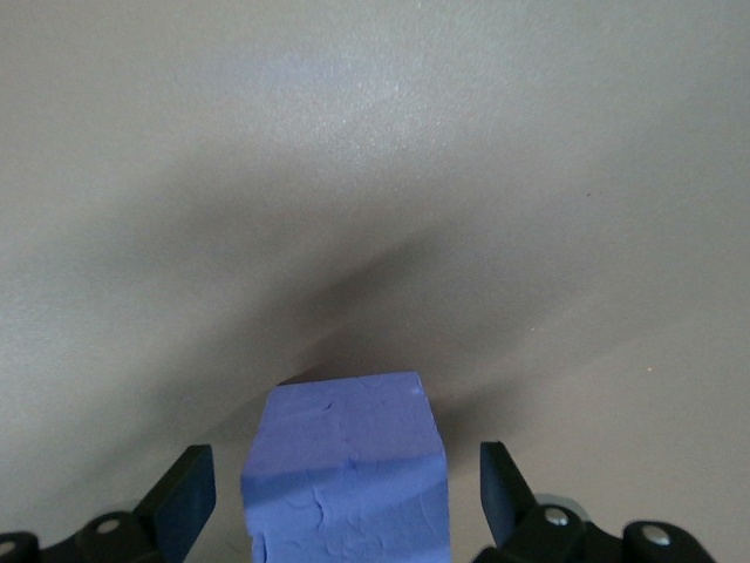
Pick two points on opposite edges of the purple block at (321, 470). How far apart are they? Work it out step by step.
Physical size ≈ 5.8 cm
Endpoints: (242, 474), (446, 466)
Size in the image = √((446 − 242)² + (474 − 466)²) = 204 px
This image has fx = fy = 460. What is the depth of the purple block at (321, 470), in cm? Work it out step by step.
Depth = focal length × physical size / size in the image = 460 × 5.8 / 204 = 13.1 cm
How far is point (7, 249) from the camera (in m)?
0.162
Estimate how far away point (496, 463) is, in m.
0.132
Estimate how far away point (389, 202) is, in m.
0.168
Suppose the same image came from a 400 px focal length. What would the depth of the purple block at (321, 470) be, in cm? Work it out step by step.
Depth = focal length × physical size / size in the image = 400 × 5.8 / 204 = 11.4 cm
